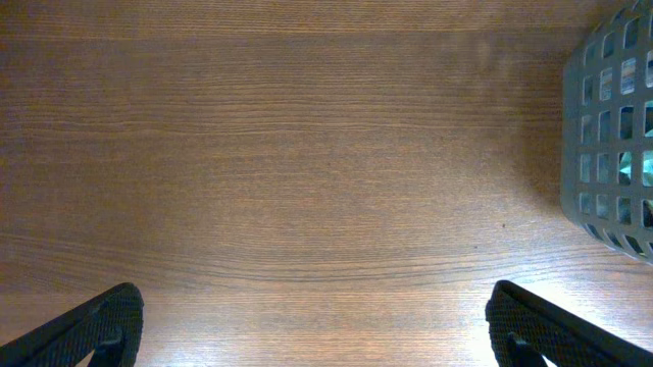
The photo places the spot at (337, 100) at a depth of 35.4 cm.
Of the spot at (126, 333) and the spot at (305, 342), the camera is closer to the spot at (126, 333).
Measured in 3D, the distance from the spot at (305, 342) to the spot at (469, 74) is 34.0 cm.
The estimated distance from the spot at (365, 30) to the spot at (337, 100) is 8.0 cm.
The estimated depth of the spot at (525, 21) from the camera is 34.8 cm.
